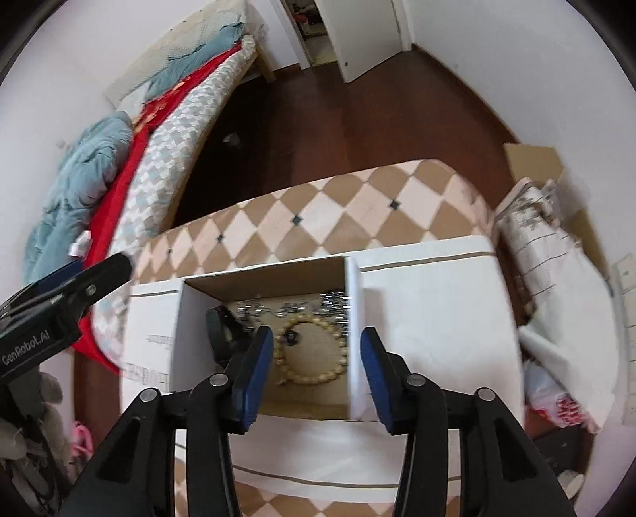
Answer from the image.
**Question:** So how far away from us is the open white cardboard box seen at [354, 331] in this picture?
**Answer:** ~16 centimeters

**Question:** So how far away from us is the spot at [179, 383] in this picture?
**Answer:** ~20 centimeters

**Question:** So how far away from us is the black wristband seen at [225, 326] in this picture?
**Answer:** ~22 centimeters

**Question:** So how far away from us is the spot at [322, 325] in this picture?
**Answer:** ~24 centimeters

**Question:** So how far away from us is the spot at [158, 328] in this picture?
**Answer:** ~31 centimeters

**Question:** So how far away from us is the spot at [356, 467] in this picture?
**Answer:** ~18 centimeters

